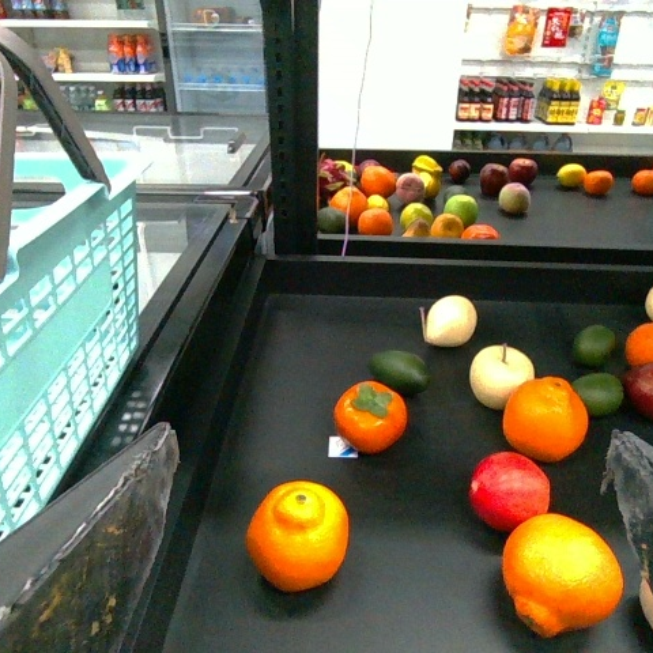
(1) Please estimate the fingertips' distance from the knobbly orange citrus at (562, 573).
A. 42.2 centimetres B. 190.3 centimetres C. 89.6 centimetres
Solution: A
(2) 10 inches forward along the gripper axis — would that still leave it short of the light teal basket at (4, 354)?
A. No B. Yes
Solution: A
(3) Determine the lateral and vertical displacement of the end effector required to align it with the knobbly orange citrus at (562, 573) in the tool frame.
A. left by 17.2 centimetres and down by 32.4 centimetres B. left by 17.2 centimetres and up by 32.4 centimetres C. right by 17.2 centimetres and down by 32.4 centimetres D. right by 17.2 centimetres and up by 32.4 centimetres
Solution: C
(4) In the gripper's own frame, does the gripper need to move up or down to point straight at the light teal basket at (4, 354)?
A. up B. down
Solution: B
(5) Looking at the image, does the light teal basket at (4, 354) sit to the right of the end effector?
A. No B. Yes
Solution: A
